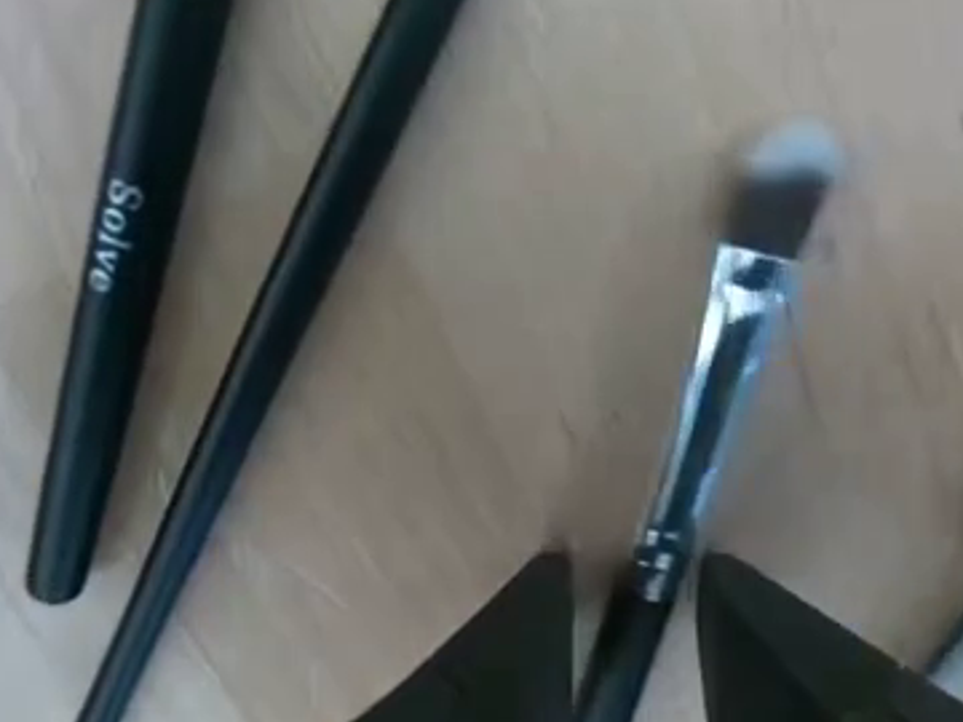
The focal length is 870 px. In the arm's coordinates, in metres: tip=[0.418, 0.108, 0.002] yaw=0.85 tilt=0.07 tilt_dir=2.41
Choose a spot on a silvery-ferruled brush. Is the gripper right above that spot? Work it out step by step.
Silvery-ferruled brush: pixel (790, 167)
Spot straight below the gripper: (643, 612)
Offset right in the picture ~ 0.011 m
Offset up in the picture ~ 0.053 m
Picture right, in the arm's axes = (cos(yaw), sin(yaw)) = (cos(0.85), sin(0.85)) = (0.660, 0.751)
Picture up, in the arm's axes = (-sin(yaw), cos(yaw)) = (-0.751, 0.660)
Move = offset right * picture right + offset up * picture up = 0.011 * (0.660, 0.751) + 0.053 * (-0.751, 0.660) = (-0.033, 0.043) m
Target = tip + move = (0.418, 0.108) + (-0.033, 0.043) = (0.385, 0.151) m
Distance to move = sqrt((-0.033)**2 + 0.043**2) = 0.054 m
Lined up (within 0.02 m)? 0.054 >= 0.02, so no
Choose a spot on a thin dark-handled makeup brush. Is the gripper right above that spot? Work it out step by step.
Thin dark-handled makeup brush: pixel (167, 65)
Spot straight below the gripper: (643, 612)
Offset right in the picture ~ -0.046 m
Offset up in the picture ~ 0.060 m
Picture right, in the arm's axes = (cos(yaw), sin(yaw)) = (cos(0.85), sin(0.85)) = (0.660, 0.751)
Picture up, in the arm's axes = (-sin(yaw), cos(yaw)) = (-0.751, 0.660)
Move = offset right * picture right + offset up * picture up = -0.046 * (0.660, 0.751) + 0.060 * (-0.751, 0.660) = (-0.075, 0.005) m
Target = tip + move = (0.418, 0.108) + (-0.075, 0.005) = (0.343, 0.113) m
Distance to move = sqrt((-0.075)**2 + 0.005**2) = 0.075 m
Lined up (within 0.02 m)? 0.075 >= 0.02, so no
